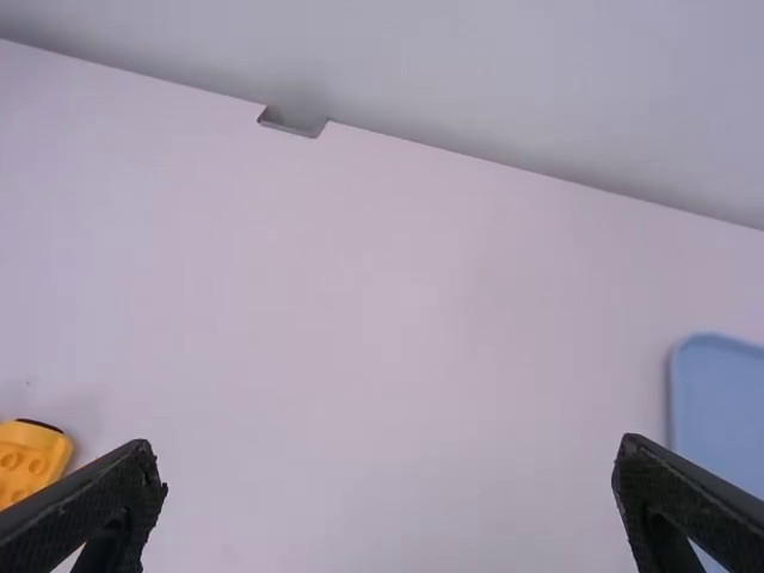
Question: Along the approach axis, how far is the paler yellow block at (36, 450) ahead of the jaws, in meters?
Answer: 0.122 m

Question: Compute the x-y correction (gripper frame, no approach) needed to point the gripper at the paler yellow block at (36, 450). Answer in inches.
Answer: 7.7 in left, 4.7 in down

